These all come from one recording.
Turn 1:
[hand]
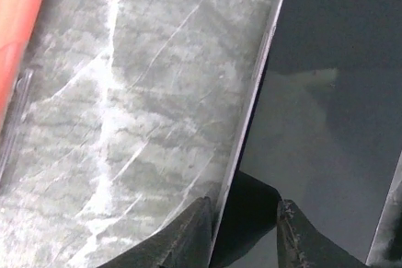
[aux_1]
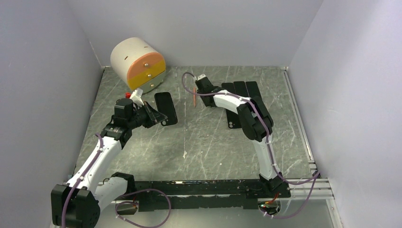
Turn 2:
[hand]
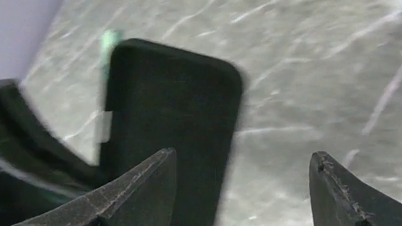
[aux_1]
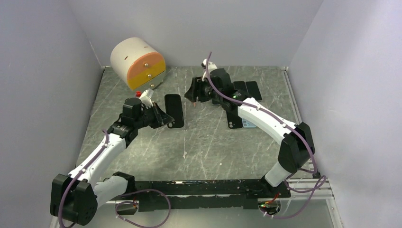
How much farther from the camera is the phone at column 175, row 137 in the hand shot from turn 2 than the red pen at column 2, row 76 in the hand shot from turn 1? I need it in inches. 3.9 inches
